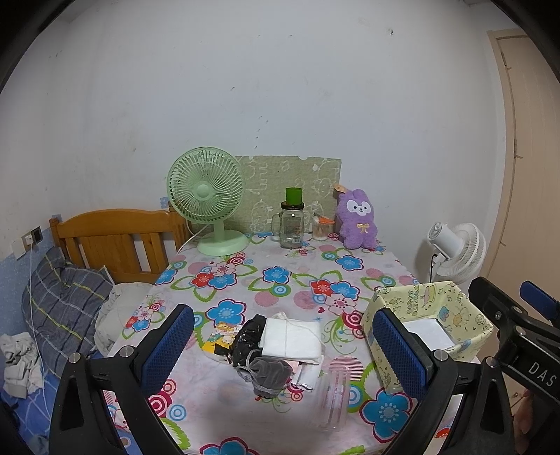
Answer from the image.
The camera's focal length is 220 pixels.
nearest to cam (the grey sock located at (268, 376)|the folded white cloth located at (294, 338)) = grey sock
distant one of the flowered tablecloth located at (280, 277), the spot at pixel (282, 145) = spot at pixel (282, 145)
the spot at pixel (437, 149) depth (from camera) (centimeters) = 67.7
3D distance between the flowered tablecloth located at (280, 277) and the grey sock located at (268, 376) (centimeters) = 30.6
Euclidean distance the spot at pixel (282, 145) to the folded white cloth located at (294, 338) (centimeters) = 60.9
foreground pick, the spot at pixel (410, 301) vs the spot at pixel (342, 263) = spot at pixel (410, 301)
